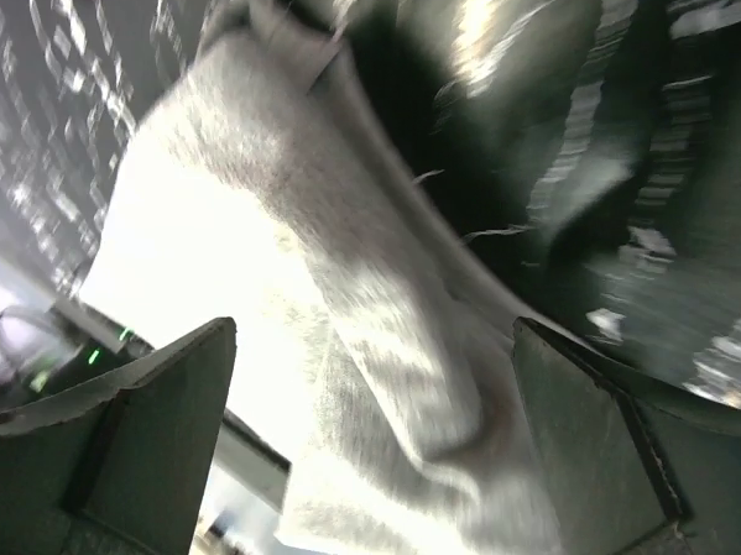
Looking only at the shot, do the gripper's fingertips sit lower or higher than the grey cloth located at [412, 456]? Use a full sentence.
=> The gripper's fingertips are higher in the shot.
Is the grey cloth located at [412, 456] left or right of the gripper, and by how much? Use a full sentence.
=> The side offset from the fingertips to the grey cloth located at [412, 456] works out to 0.5 inches right.
